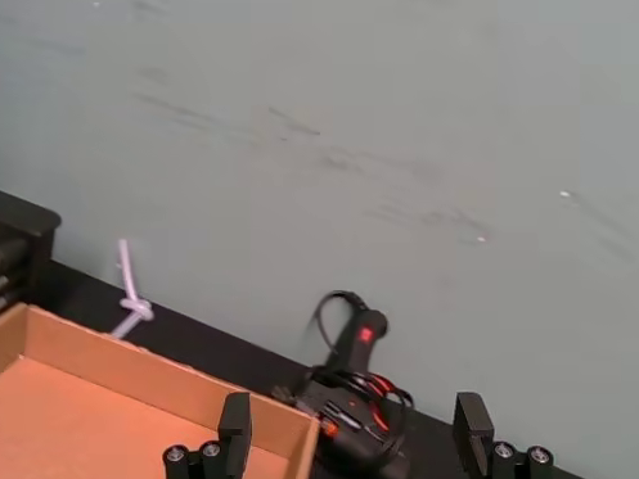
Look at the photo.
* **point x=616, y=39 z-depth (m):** 0.299
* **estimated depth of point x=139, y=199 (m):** 0.405
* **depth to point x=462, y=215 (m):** 0.356
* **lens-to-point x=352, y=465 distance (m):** 0.318
